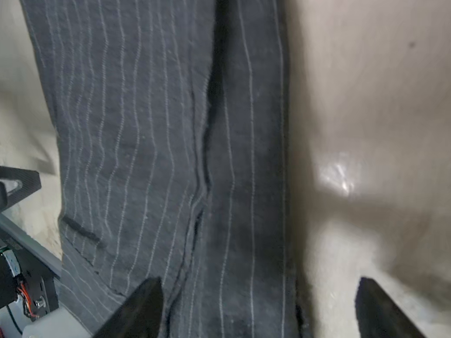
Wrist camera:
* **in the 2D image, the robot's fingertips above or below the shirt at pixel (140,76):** below
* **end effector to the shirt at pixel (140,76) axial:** 6.4cm
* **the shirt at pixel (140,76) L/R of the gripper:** left
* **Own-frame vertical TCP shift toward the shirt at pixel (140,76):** up
